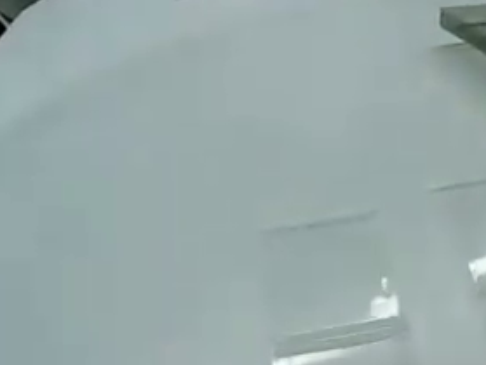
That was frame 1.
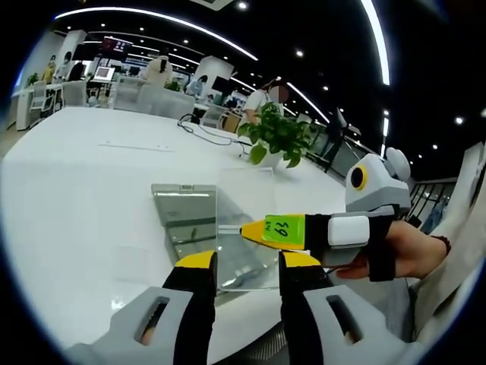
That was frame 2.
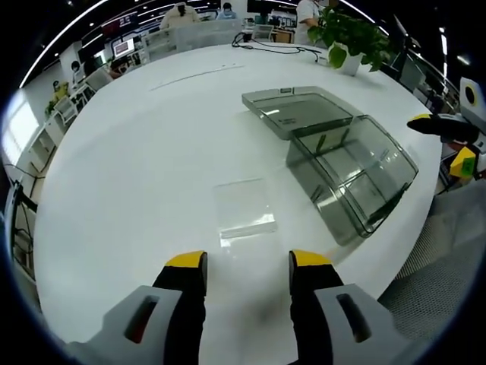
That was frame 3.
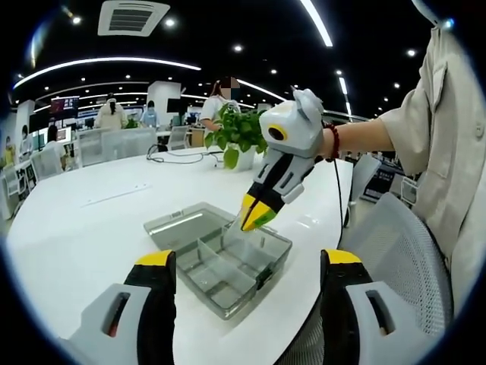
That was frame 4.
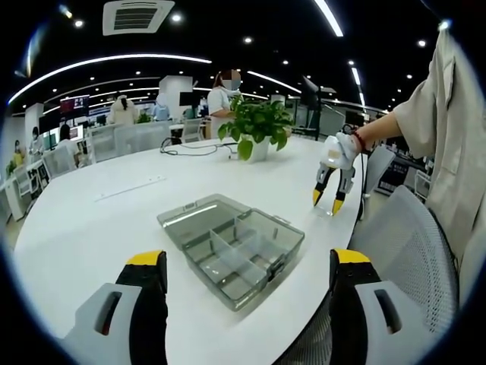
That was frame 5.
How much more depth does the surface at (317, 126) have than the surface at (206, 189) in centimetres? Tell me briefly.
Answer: About 153.1 cm.
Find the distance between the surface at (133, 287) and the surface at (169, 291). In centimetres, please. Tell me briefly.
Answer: approx 16.3 cm
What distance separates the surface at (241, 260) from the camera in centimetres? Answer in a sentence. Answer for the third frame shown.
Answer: Its depth is about 12.5 cm.
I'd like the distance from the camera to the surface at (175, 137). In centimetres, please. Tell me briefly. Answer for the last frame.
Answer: About 279.1 cm.
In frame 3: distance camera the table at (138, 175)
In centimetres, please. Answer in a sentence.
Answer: It's about 17.4 cm away.
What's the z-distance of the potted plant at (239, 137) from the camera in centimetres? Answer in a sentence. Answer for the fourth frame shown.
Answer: It's 69.4 cm away.
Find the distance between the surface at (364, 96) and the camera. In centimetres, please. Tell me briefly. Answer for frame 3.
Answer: Close to 32.8 cm.
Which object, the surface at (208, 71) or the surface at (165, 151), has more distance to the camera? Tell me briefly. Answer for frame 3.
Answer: Probably the surface at (208, 71).
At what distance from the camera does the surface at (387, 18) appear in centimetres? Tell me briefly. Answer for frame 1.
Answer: Depth: 27.3 cm.
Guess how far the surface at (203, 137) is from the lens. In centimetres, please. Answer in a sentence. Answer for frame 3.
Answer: It's 20.8 cm away.
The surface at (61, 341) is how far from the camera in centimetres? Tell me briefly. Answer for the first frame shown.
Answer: Somewhere near 15.6 cm.
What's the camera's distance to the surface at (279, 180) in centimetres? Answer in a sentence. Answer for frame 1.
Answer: It's about 18.1 cm away.
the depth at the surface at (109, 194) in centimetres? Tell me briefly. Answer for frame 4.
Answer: Around 39.6 cm.
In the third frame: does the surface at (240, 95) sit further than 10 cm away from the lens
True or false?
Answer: True
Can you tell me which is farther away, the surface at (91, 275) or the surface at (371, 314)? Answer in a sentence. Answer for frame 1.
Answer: The more distant is the surface at (91, 275).
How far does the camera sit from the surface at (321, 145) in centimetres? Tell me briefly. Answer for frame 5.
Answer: 150.3 cm from the camera.
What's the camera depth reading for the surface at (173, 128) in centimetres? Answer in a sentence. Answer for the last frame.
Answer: It's about 275.2 cm away.
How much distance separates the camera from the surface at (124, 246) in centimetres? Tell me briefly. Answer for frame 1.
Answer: Estimated at 18.1 cm.
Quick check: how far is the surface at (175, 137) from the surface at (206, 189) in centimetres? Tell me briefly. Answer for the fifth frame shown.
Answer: About 276.0 cm.
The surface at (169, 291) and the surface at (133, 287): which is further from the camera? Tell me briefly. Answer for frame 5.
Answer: Probably the surface at (169, 291).
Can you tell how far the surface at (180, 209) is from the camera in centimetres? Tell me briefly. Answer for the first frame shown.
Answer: Around 18.6 cm.
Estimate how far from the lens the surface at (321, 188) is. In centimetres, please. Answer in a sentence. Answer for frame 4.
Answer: Its depth is about 64.6 cm.
